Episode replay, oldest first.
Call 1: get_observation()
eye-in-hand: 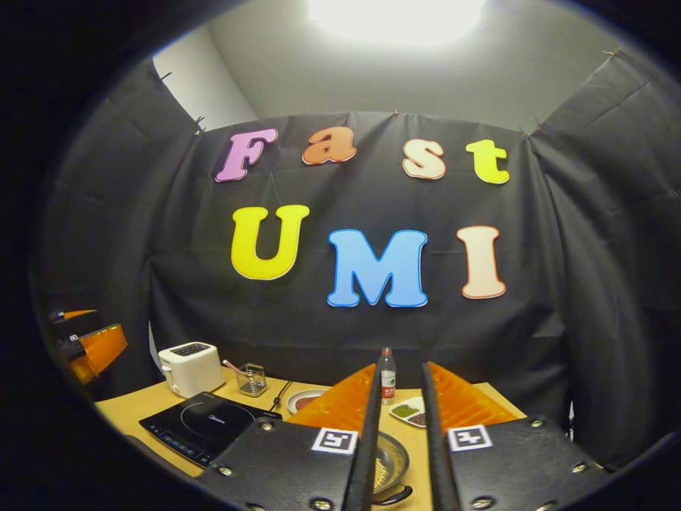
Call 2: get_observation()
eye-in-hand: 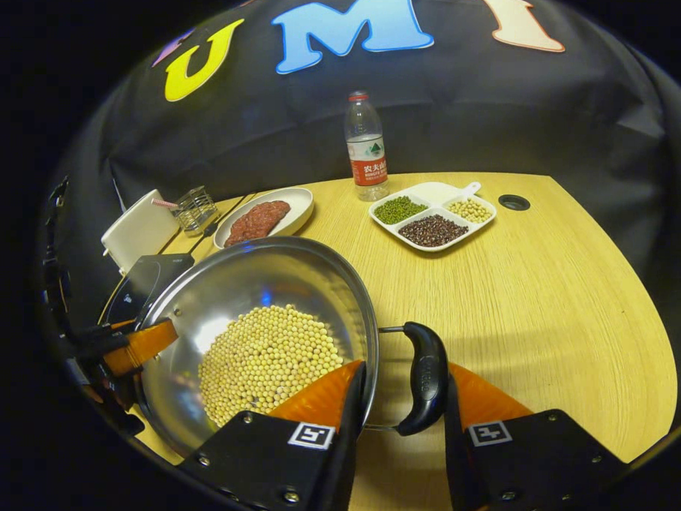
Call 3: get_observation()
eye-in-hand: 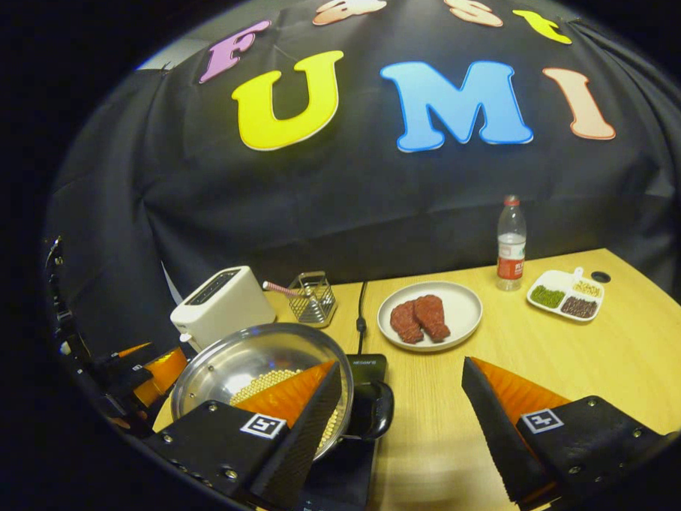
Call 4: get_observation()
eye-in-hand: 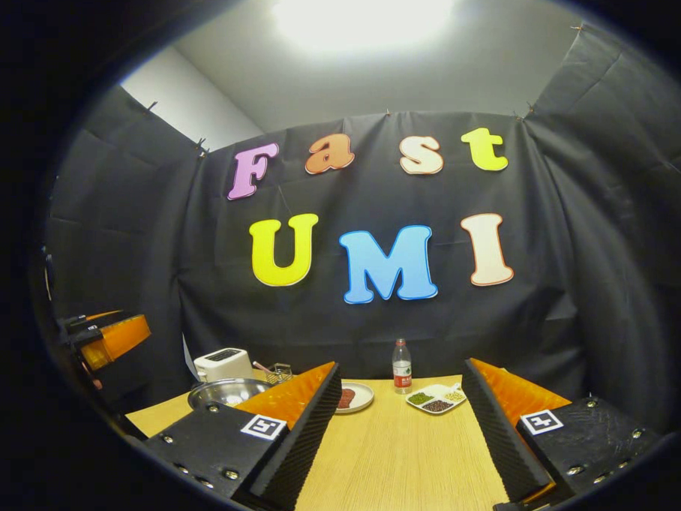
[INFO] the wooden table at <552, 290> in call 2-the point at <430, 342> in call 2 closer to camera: the point at <430, 342> in call 2
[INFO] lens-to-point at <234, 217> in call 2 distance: 48.1 centimeters
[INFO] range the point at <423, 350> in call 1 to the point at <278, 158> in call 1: 110.4 centimeters
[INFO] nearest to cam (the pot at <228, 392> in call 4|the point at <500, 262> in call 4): the pot at <228, 392> in call 4
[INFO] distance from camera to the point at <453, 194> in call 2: 34.0 centimeters
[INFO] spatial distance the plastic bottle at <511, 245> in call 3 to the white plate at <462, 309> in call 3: 18.0 centimeters
